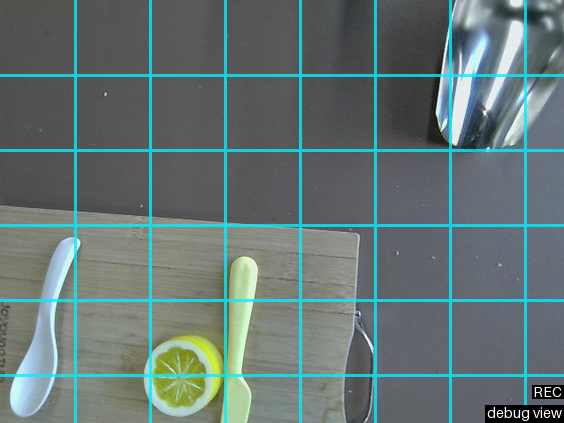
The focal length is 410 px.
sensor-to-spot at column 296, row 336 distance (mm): 330
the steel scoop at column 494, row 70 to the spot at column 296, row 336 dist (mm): 261
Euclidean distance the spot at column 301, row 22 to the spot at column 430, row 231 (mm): 211
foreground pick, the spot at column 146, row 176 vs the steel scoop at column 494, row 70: steel scoop at column 494, row 70
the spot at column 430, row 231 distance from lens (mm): 338
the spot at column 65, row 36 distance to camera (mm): 385
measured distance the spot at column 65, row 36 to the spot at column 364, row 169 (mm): 306
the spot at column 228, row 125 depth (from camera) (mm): 362
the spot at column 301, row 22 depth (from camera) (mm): 359
